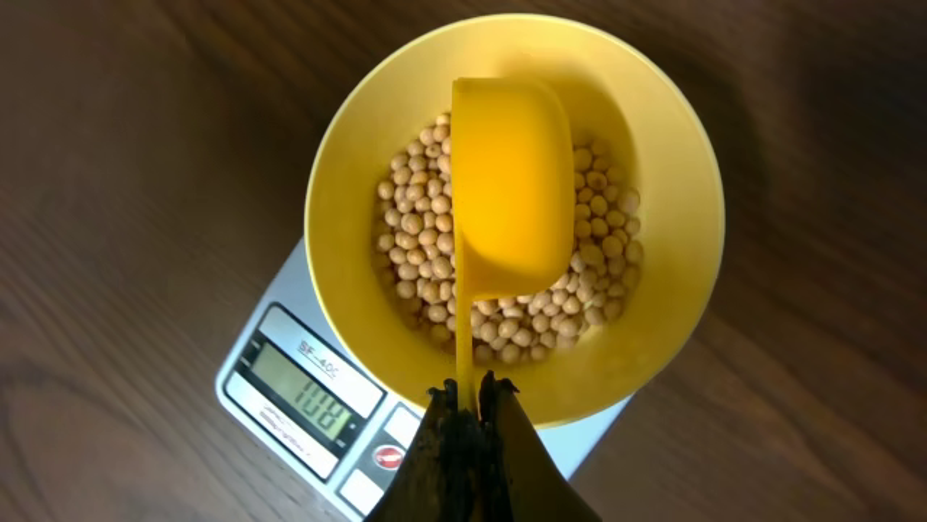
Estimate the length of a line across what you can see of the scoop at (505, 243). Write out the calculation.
True size ≈ 3.0 cm
Opposite edges: (455, 245), (571, 242)
Size in the image = √((571 - 455)² + (245 - 242)²) = 116 px
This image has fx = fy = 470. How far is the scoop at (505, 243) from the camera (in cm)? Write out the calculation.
Depth = focal length × true size / size in the image = 470 × 3.0 / 116 = 12.2 cm
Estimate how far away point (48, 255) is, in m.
0.261
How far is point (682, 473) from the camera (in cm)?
19.7
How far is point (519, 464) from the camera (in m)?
0.065
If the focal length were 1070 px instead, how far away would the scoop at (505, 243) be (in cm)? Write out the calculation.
Depth = focal length × true size / size in the image = 1070 × 3.0 / 116 = 27.7 cm
